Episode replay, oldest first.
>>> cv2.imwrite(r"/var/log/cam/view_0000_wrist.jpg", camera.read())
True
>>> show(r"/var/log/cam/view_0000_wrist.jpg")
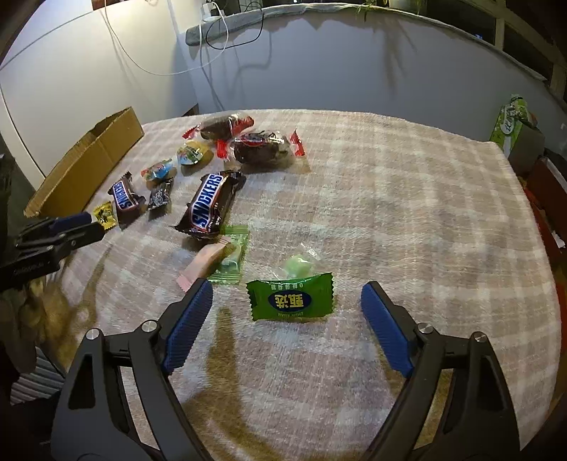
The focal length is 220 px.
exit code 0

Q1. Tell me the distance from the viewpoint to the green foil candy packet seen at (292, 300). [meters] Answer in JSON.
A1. {"value_m": 0.113}

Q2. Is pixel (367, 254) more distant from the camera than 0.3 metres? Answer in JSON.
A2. {"value": false}

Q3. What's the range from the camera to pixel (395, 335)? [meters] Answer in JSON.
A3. {"value_m": 0.068}

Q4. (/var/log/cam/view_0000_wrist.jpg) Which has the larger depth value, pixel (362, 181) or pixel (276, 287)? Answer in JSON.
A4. {"value": "pixel (362, 181)"}

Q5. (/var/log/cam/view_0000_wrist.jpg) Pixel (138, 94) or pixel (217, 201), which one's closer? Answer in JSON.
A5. {"value": "pixel (217, 201)"}

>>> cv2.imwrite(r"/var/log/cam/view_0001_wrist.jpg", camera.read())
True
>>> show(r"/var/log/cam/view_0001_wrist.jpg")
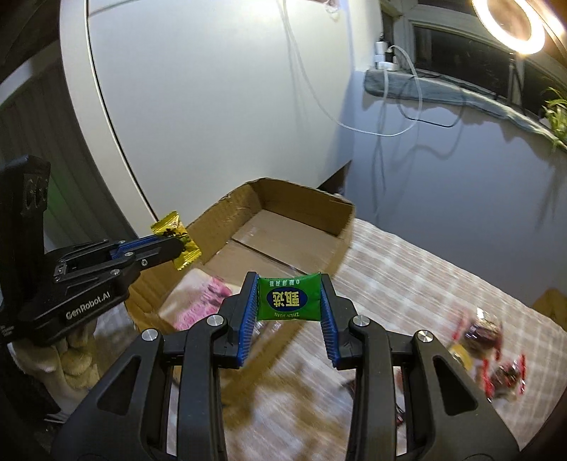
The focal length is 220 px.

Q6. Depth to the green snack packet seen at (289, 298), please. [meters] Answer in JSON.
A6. {"value_m": 0.108}

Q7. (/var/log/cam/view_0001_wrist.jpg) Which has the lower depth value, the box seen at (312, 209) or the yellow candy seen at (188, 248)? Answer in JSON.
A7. {"value": "yellow candy"}

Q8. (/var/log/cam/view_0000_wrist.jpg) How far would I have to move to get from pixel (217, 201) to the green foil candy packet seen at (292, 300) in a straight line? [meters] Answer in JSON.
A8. {"value_m": 0.095}

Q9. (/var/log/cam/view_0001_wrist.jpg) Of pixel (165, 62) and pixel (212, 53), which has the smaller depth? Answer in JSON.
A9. {"value": "pixel (165, 62)"}

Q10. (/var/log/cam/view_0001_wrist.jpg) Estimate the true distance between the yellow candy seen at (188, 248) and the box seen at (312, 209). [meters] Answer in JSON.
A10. {"value_m": 0.178}

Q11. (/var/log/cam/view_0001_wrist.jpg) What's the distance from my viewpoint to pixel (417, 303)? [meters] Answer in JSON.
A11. {"value_m": 0.207}

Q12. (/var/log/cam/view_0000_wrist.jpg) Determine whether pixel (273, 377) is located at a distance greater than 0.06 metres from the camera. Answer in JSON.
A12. {"value": true}

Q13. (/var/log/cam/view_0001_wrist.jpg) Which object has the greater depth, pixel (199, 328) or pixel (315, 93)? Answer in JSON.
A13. {"value": "pixel (315, 93)"}

